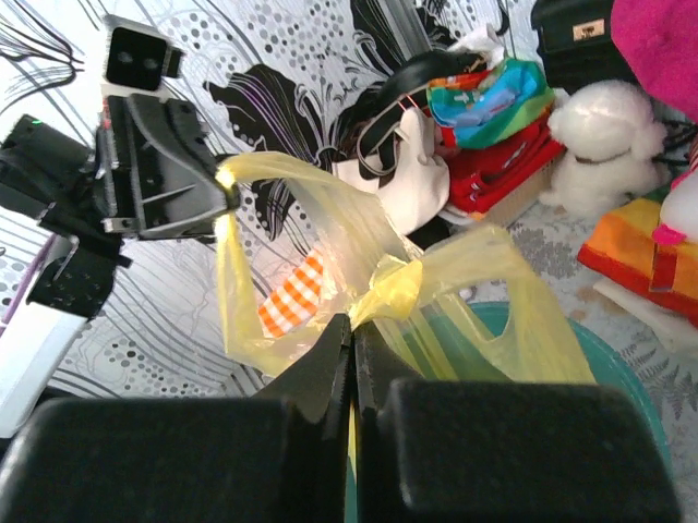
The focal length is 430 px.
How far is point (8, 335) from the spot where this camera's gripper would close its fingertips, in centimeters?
35.3

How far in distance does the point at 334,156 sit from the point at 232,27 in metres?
0.314

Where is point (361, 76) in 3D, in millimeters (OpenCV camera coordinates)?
(24, -404, 894)

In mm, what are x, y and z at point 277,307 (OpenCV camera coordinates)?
(-152, 84, 886)

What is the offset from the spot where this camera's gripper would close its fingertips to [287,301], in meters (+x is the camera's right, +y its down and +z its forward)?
(-0.131, 0.052, 0.733)

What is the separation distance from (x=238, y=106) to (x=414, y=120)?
32.5cm

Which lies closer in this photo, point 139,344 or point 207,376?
point 139,344

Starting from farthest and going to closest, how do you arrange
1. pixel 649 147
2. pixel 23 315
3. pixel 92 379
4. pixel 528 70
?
pixel 92 379 > pixel 528 70 > pixel 649 147 > pixel 23 315

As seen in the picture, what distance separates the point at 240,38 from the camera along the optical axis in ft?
2.420

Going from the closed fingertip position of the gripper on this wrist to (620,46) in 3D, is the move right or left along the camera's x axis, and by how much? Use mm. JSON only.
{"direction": "right", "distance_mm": 280}

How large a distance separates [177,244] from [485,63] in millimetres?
671

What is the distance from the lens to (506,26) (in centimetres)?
72.9

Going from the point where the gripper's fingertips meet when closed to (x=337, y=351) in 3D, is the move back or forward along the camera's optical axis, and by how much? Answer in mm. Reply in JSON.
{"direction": "back", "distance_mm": 46}

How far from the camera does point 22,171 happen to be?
301 mm

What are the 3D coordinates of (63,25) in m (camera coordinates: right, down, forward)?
(-0.413, -0.349, 0.603)

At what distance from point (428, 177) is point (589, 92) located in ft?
0.844

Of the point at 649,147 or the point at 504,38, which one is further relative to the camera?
the point at 504,38

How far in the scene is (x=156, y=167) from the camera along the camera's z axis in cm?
28.2

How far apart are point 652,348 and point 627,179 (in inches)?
9.87

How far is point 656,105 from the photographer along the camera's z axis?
57.6cm

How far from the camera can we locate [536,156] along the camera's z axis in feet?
2.224

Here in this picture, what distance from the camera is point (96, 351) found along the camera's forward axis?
787 millimetres

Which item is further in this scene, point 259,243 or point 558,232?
point 259,243

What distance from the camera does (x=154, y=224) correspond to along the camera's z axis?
11.12 inches

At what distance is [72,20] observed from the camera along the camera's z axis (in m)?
0.606

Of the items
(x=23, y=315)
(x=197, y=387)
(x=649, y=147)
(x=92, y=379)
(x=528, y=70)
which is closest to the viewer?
(x=23, y=315)

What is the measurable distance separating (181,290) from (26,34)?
1.526 feet
